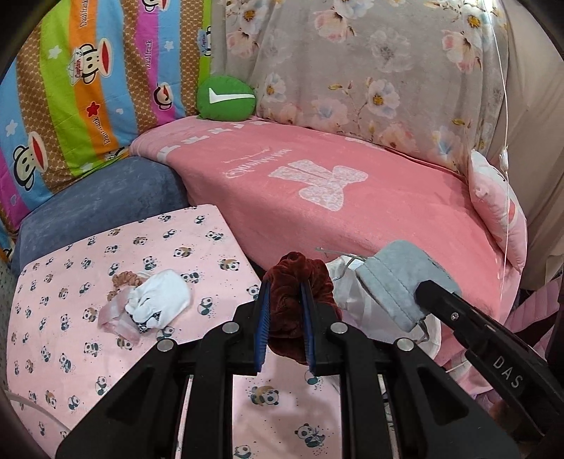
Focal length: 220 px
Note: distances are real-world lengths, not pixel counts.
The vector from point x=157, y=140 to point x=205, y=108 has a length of 40.1 centimeters.
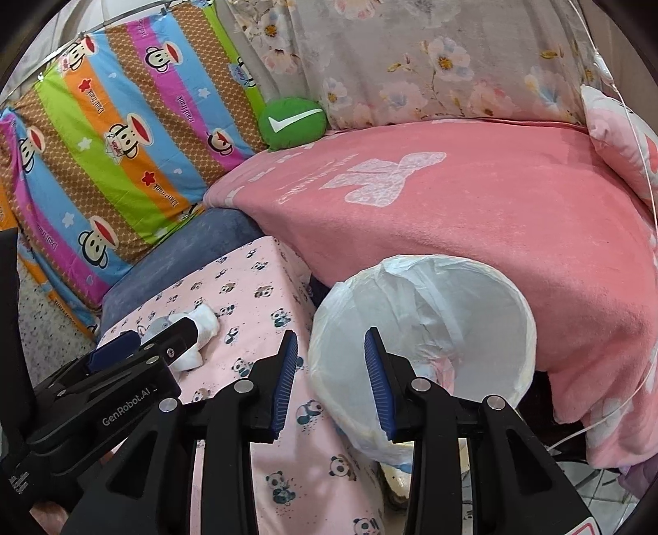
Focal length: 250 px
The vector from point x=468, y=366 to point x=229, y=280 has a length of 46.8 centimeters.
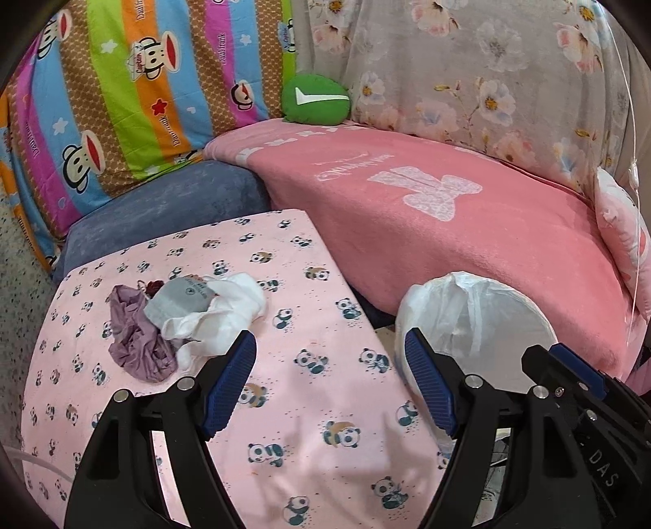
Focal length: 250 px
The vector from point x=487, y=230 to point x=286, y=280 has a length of 36.6 centimeters.
